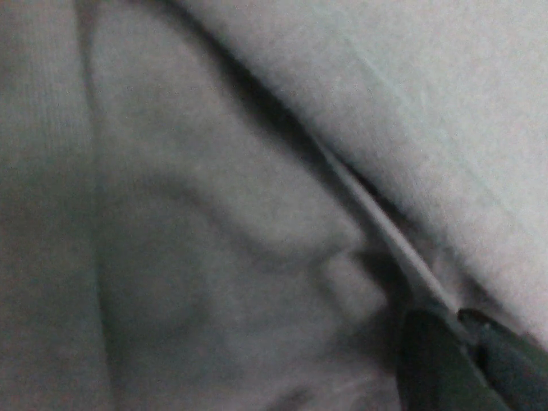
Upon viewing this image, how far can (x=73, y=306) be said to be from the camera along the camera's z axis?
0.092m

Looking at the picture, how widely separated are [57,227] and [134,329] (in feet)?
0.079

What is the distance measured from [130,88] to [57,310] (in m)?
0.043

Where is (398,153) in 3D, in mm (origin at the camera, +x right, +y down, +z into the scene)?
(27, -11, 116)

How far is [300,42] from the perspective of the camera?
0.357 ft

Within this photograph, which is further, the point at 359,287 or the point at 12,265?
the point at 359,287

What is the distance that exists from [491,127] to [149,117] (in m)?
0.094

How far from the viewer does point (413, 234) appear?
121 millimetres

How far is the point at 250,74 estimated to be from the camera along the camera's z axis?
0.111 m

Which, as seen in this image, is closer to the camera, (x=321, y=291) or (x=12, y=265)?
(x=12, y=265)

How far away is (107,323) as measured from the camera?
0.315ft

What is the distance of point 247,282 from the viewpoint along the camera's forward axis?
0.352 ft

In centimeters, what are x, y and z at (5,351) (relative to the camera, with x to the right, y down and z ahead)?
(-4.6, 2.5, 8.8)

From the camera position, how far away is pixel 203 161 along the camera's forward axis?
10.5cm

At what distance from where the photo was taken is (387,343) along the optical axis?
0.119 m

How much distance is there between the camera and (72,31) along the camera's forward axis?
94 millimetres

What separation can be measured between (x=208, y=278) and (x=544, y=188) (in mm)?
103

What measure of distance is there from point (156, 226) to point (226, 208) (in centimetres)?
1.5

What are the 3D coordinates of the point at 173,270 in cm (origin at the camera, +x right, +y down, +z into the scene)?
(-2.0, 1.3, 10.2)

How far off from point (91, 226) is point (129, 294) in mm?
15
